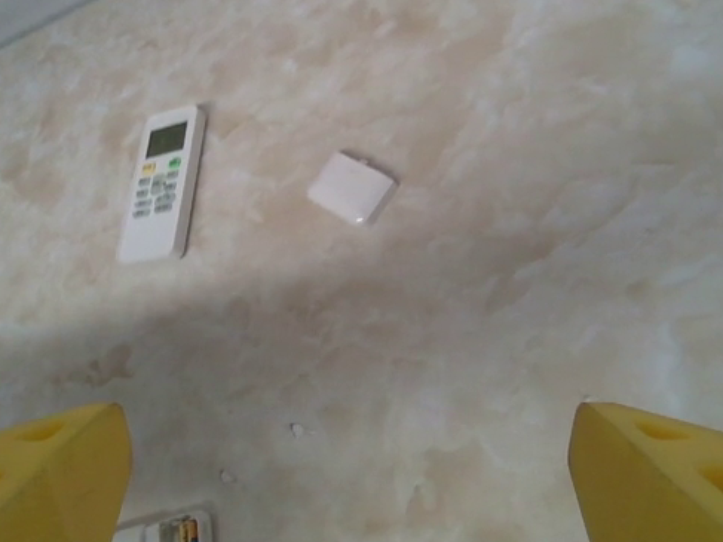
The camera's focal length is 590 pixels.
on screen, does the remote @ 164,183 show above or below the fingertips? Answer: In the camera image, the remote @ 164,183 is above the fingertips.
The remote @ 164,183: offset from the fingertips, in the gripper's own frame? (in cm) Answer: Move the gripper 13.6 cm to the left, 10.0 cm down and 33.7 cm forward.
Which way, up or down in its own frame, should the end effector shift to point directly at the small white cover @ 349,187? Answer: It's down in the gripper's frame.
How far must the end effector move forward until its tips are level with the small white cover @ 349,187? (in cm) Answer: 27.1 cm ahead.
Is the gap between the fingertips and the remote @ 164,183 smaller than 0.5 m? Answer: yes
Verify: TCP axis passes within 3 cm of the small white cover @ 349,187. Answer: no
